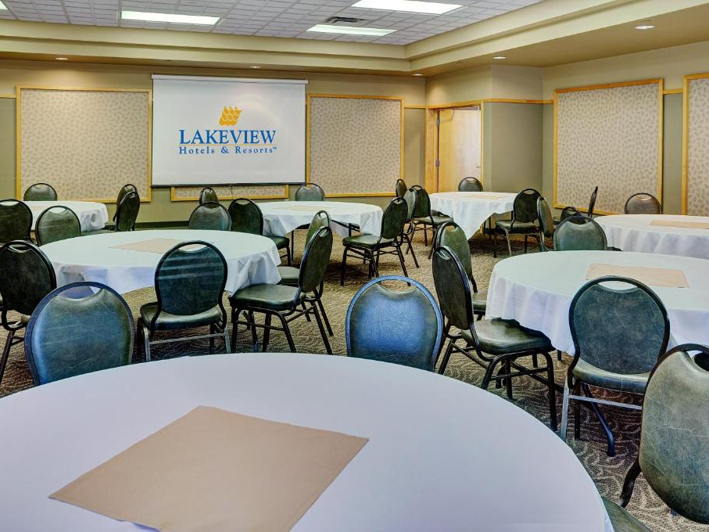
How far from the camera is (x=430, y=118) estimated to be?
42.0 feet

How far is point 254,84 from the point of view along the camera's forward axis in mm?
11627

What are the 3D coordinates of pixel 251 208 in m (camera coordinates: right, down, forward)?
(-1.07, -0.60, 7.09)

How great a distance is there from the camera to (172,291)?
13.0 feet

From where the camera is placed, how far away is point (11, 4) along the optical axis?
26.6 ft

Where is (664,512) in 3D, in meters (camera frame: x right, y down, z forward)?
(1.29, 1.02, 2.82)

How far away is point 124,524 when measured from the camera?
51.6 inches

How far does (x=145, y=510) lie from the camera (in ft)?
4.43

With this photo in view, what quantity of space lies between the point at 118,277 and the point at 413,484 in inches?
123

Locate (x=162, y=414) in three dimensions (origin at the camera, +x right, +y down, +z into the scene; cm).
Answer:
(-52, 40, 185)

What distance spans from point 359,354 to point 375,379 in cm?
70

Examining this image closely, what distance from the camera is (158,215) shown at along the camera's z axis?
37.0ft

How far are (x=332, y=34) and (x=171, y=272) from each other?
7124mm

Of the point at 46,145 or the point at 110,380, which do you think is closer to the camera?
the point at 110,380

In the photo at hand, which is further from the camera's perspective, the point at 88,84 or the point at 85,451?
the point at 88,84

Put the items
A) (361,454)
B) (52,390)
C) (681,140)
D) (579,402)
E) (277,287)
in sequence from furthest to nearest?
(681,140) > (277,287) > (579,402) > (52,390) > (361,454)

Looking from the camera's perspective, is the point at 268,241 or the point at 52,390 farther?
the point at 268,241

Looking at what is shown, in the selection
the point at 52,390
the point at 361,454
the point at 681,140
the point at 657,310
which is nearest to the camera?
the point at 361,454

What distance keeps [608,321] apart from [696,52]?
6925mm

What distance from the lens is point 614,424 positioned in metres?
3.73

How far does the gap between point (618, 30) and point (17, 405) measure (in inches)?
297

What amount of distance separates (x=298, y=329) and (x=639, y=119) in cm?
624

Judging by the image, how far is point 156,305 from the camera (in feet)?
14.5
